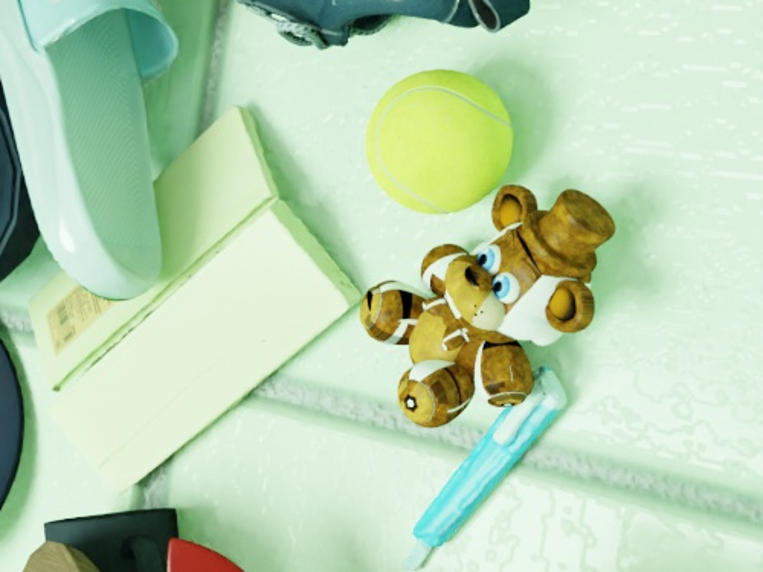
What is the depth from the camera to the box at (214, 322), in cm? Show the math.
Edges: (56, 423), (301, 218)
Actual span across the view ≈ 17.0 cm
Span in pixels = √((301 - 56)² + (423 - 218)²) = 319 px
Focal length ≈ 1400 px
Depth = focal length · actual span / span in pixels = 1400 · 17.0 / 319 = 74.6 cm
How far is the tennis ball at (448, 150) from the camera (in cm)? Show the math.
Edges: (364, 142), (514, 142)
Actual span across the view ≈ 6.7 cm
Span in pixels = 514 - 364 = 150 px
Depth = focal length · actual span / span in pixels = 1400 · 6.7 / 150 = 62.5 cm
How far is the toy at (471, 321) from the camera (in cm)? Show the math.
Edges: (396, 390), (614, 224)
Actual span across the view ≈ 12.0 cm
Span in pixels = √((614 - 396)² + (390 - 224)²) = 274 px
Depth = focal length · actual span / span in pixels = 1400 · 12.0 / 274 = 61.3 cm
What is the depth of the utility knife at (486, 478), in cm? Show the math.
Edges: (561, 382), (405, 562)
Actual span across the view ≈ 11.0 cm
Span in pixels = √((561 - 405)² + (562 - 382)²) = 238 px
Depth = focal length · actual span / span in pixels = 1400 · 11.0 / 238 = 64.7 cm
